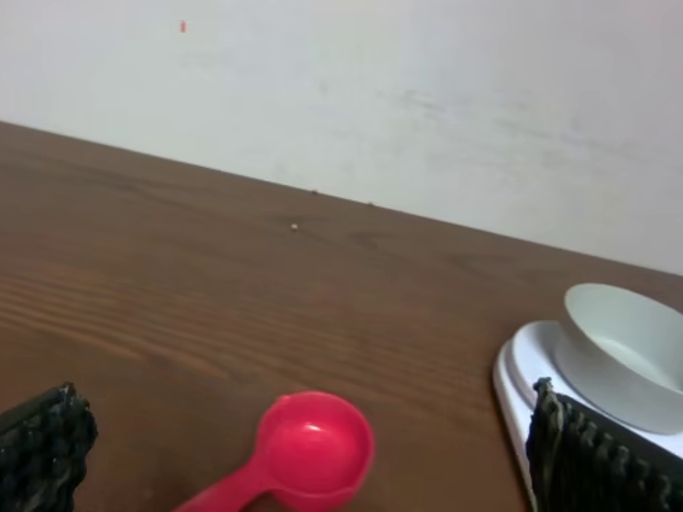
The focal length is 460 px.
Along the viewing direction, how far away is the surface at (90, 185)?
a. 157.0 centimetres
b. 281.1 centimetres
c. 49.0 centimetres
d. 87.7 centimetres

c

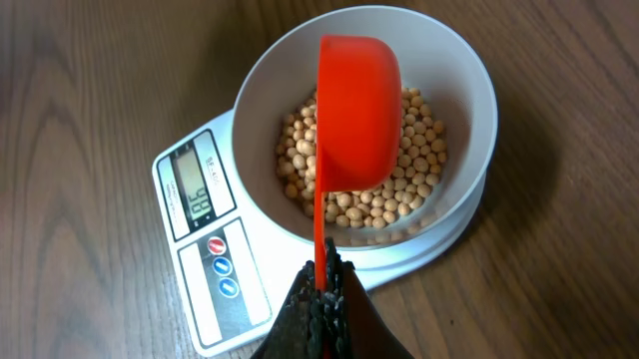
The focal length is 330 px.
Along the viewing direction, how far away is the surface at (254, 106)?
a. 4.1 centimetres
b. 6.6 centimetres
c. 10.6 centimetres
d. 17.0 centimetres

d

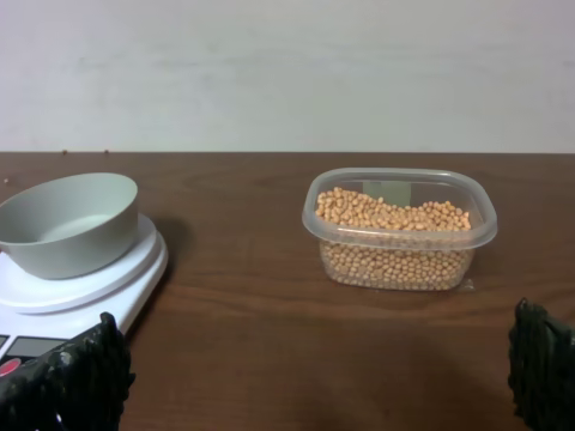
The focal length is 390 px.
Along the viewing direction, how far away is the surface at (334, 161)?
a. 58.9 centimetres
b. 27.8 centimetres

a

